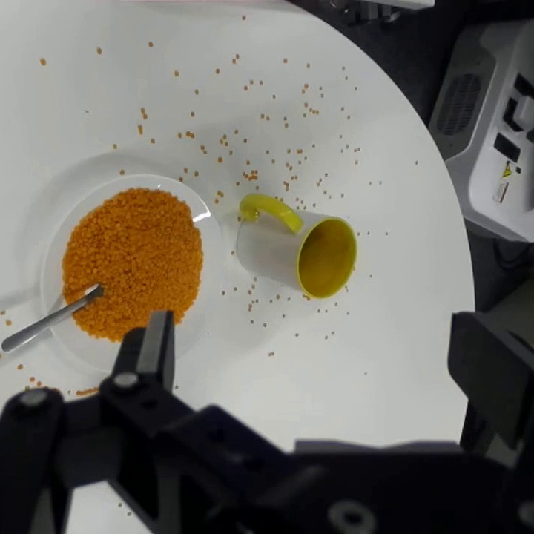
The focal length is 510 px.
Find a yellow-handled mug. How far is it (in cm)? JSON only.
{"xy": [294, 245], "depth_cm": 46.9}
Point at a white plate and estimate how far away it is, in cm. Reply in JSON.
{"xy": [93, 349], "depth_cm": 46.2}
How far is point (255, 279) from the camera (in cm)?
56.9
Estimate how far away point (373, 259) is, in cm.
68.2
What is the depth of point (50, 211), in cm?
42.4
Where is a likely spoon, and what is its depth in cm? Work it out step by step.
Position in the image: (21, 338)
Edges: (1, 349), (102, 288)
Apparent size = √((102 − 1)² + (349 − 288)²) = 118 px
Actual size ≈ 9.6 cm
Distance from the camera = focal length × actual size / apparent size = 510 × 9.6 / 118 = 41.5 cm
